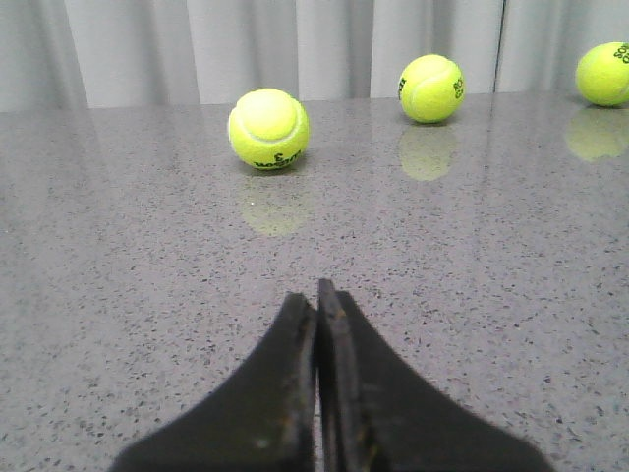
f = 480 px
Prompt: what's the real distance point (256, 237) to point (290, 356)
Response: approximately 9.0 inches

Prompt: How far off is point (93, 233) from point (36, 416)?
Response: approximately 6.3 inches

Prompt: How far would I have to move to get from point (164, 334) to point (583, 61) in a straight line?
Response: approximately 20.4 inches

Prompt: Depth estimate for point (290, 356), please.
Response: approximately 3.4 inches

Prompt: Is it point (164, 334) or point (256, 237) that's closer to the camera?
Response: point (164, 334)

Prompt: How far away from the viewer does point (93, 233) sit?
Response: approximately 13.0 inches

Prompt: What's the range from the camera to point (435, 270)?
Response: approximately 10.4 inches

